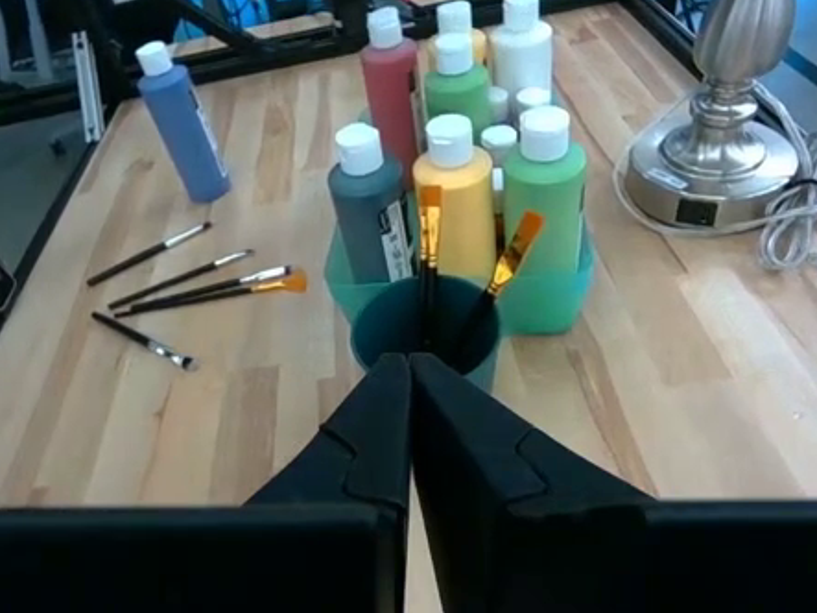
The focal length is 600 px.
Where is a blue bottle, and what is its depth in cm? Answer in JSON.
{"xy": [166, 85], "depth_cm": 55.5}
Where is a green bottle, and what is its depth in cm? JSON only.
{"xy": [458, 82], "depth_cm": 44.7}
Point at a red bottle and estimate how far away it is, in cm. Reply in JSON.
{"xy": [391, 52], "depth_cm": 50.1}
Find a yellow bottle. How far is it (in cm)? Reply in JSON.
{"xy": [452, 167], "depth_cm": 35.9}
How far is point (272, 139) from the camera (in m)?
0.721
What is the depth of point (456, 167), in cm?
35.9
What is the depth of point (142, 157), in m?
0.747
